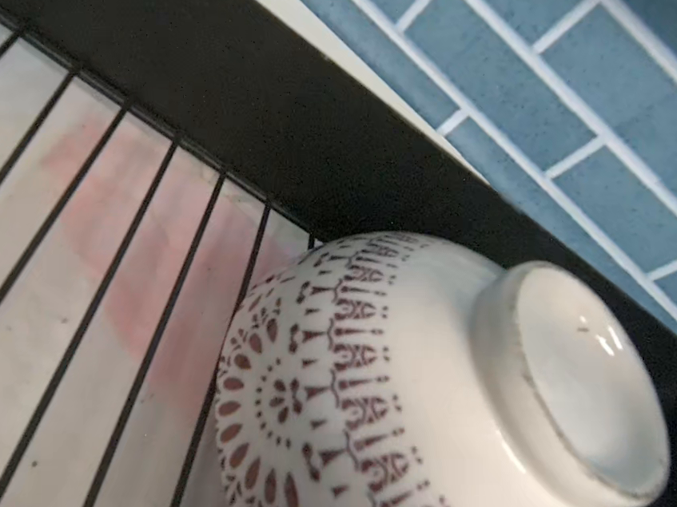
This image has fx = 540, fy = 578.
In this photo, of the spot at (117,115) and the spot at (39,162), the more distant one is the spot at (117,115).
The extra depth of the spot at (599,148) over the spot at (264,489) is 0.23 m.
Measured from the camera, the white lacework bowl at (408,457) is 0.11 m away.
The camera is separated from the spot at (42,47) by 0.17 m.
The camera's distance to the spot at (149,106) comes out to 0.18 m.
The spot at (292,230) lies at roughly 0.20 m from the camera.
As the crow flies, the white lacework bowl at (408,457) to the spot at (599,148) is 0.29 m.
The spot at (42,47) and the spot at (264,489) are 0.15 m apart.
